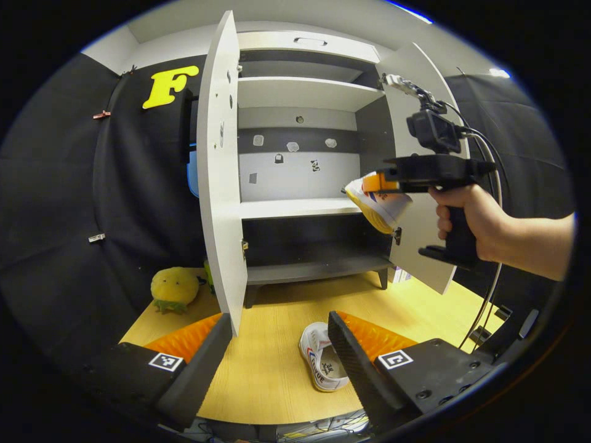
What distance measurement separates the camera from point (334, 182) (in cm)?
78.0

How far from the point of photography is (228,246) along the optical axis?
0.305 m

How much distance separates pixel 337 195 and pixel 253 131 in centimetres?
44.7

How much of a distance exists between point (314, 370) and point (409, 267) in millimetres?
393

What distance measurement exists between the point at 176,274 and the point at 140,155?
2.101 feet

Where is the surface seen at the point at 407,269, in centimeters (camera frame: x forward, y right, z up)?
(48.8, 32.8, -15.3)

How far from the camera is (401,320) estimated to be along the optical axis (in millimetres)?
438

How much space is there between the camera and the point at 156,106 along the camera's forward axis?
605 mm

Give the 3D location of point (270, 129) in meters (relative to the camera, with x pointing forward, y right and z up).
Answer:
(0.684, -0.090, 0.407)

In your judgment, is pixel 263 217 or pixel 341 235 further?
pixel 341 235

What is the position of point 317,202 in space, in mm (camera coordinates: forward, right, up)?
(643, 73, 70)

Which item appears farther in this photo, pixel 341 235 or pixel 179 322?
pixel 341 235

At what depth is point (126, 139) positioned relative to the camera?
59.0cm

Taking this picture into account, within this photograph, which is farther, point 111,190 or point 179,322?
point 111,190

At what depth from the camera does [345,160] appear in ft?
2.509

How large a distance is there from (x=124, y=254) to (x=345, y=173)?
3.706 ft

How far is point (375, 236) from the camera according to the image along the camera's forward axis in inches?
26.48

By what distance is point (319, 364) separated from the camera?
273mm

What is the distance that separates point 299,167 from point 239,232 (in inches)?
17.23

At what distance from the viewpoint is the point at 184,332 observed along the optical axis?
3.85 inches

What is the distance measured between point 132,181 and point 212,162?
2.522 feet
